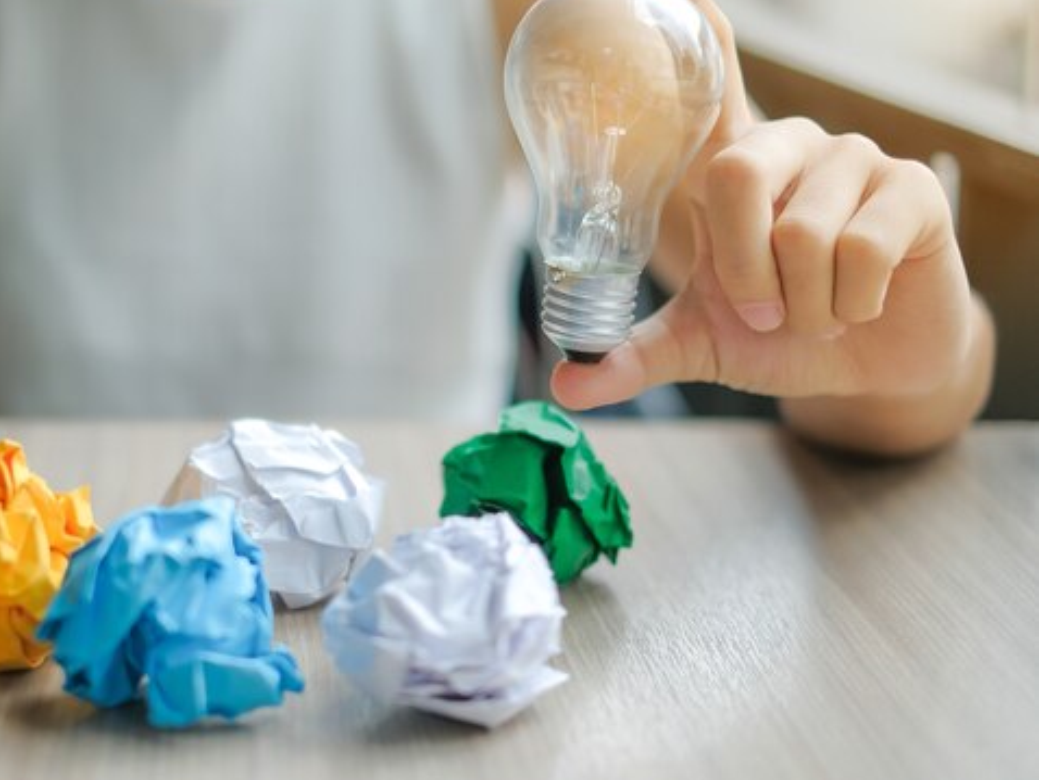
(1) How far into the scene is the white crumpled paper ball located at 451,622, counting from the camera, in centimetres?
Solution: 67.1 centimetres
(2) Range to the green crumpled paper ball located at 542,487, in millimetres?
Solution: 759 millimetres
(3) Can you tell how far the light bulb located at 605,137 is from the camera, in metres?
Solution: 0.716 metres
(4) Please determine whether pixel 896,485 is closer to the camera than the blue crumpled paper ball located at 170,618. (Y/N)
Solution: N
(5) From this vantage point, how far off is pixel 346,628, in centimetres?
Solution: 68.0 centimetres
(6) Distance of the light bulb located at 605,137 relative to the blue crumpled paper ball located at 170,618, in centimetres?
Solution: 17.7 centimetres
